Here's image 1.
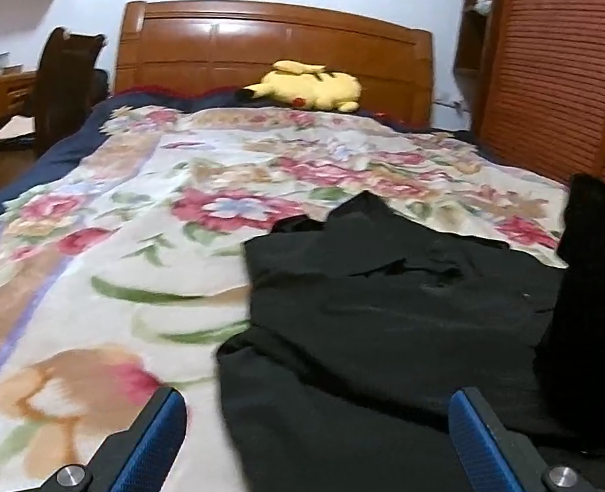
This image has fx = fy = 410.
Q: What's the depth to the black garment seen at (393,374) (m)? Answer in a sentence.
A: The distance between the lens and the black garment seen at (393,374) is 0.29 m.
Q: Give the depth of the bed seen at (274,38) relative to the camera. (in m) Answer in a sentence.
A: The camera sees the bed seen at (274,38) at a depth of 1.57 m.
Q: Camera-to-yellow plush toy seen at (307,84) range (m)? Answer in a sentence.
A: From the viewpoint of this photo, the yellow plush toy seen at (307,84) is 1.49 m away.
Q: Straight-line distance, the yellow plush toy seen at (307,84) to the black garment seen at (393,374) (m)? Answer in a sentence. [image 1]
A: The yellow plush toy seen at (307,84) and the black garment seen at (393,374) sit about 1.39 m from each other.
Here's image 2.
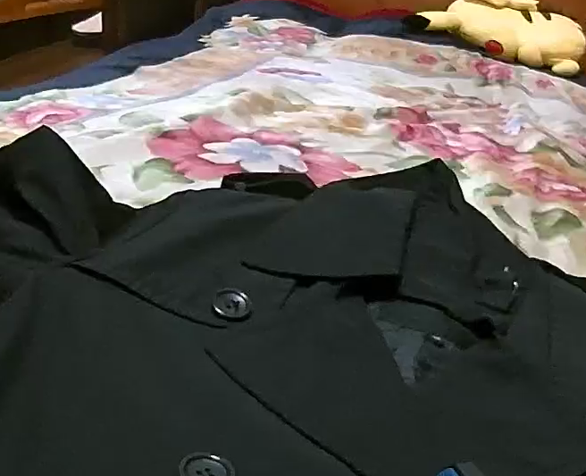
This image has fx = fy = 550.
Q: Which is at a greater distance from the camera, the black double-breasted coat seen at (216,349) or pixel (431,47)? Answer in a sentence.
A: Between the black double-breasted coat seen at (216,349) and pixel (431,47), the object deeper in the scene is pixel (431,47).
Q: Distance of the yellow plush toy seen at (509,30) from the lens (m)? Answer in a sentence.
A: The yellow plush toy seen at (509,30) lies at roughly 1.26 m from the camera.
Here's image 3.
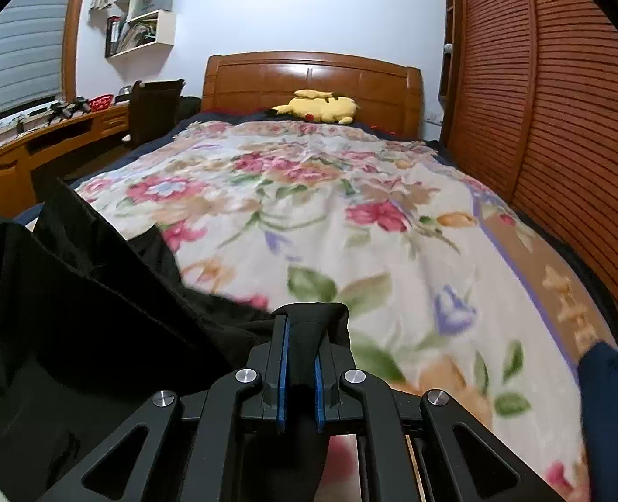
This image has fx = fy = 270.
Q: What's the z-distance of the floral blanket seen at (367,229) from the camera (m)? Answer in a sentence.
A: The distance between the camera and the floral blanket seen at (367,229) comes out to 0.45 m.
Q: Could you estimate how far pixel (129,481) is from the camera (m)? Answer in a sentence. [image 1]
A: Pixel (129,481) has a depth from the camera of 0.07 m.
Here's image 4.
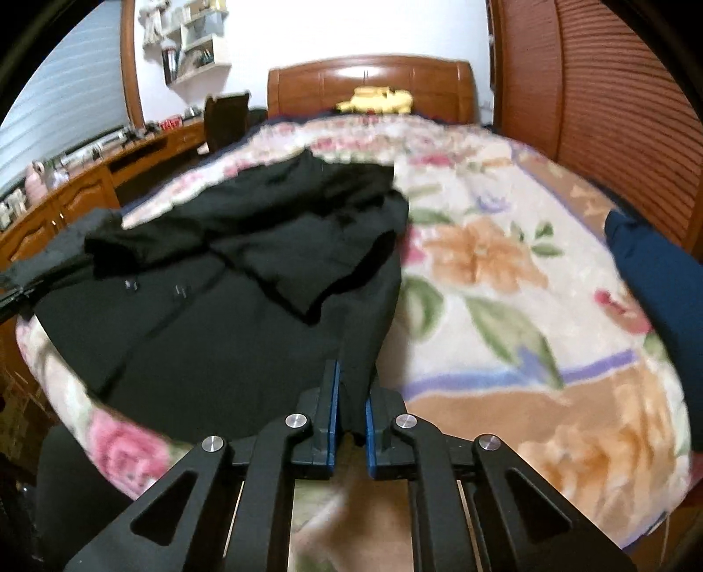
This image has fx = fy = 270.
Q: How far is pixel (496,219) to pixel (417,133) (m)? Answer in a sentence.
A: A string stretched from pixel (496,219) to pixel (417,133) would measure 0.93 m.
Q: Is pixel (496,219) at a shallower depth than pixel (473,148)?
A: yes
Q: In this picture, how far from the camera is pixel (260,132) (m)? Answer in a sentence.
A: Judging by eye, pixel (260,132) is 1.33 m from the camera.
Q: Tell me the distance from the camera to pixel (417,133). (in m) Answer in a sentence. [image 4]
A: From the lens, pixel (417,133) is about 1.03 m away.
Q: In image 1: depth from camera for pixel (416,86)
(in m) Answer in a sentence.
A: In camera coordinates, pixel (416,86) has a depth of 1.75 m.
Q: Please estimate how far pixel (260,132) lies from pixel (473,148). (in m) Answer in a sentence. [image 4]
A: Pixel (260,132) and pixel (473,148) sit about 1.22 m from each other.
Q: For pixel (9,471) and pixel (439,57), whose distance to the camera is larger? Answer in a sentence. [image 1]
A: Between pixel (9,471) and pixel (439,57), the object deeper in the scene is pixel (439,57).
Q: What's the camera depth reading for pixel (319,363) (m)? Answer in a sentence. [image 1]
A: The distance between the lens and pixel (319,363) is 0.28 m.
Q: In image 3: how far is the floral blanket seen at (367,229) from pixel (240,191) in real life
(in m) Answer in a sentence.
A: The distance from pixel (240,191) to the floral blanket seen at (367,229) is 0.29 m.
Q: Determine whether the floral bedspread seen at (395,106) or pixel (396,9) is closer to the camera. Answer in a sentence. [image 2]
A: Comparing the floral bedspread seen at (395,106) with pixel (396,9), the nearer to the camera is the floral bedspread seen at (395,106).
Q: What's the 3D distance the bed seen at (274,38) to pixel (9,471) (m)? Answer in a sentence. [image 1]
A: The estimated distance from pixel (9,471) to the bed seen at (274,38) is 1.73 m.
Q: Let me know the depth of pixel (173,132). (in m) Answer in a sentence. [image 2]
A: The camera sees pixel (173,132) at a depth of 0.57 m.
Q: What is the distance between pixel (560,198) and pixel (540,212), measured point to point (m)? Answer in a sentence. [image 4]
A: The distance from pixel (560,198) to pixel (540,212) is 0.09 m.
